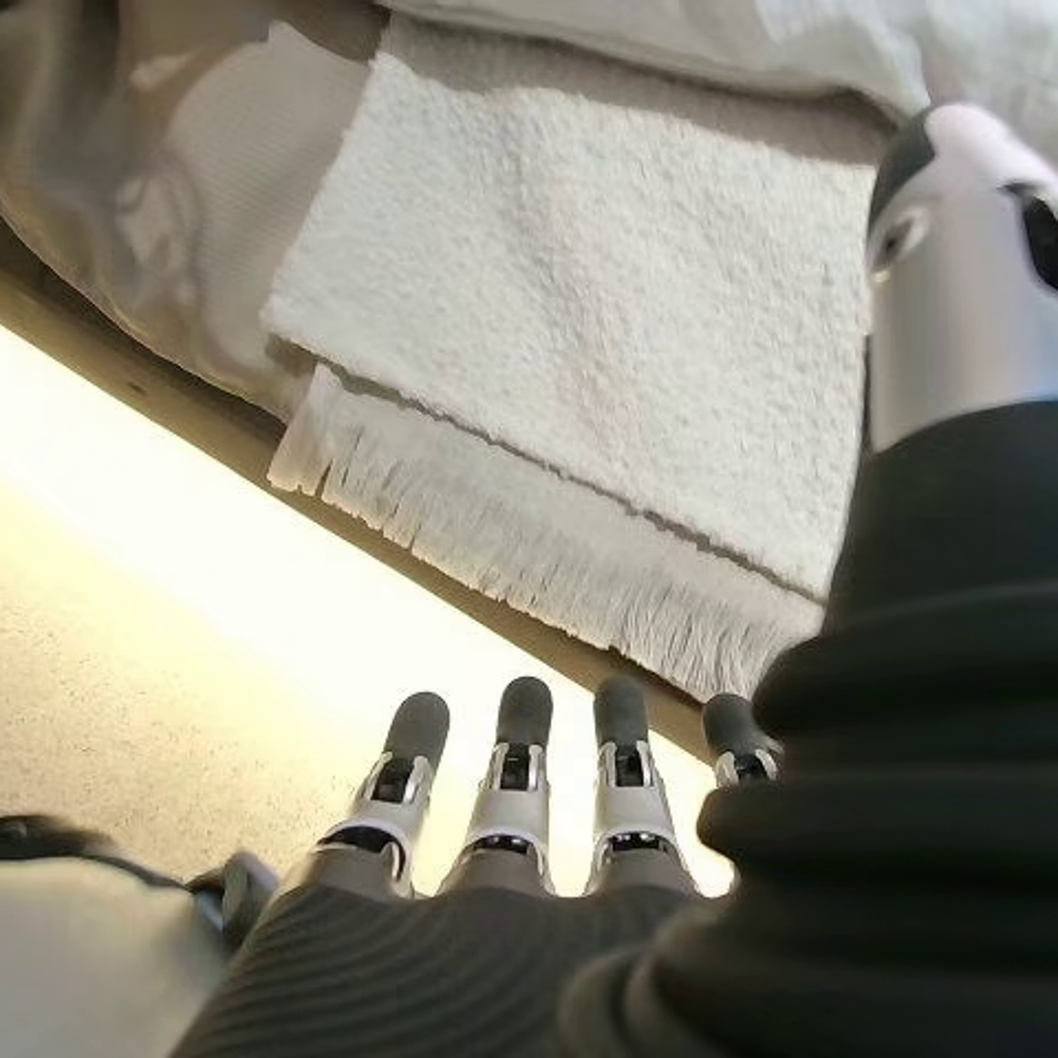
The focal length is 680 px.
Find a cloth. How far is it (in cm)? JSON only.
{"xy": [580, 265], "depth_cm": 29.4}
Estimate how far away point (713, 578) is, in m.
0.295
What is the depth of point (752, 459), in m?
0.289
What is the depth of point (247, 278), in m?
0.316
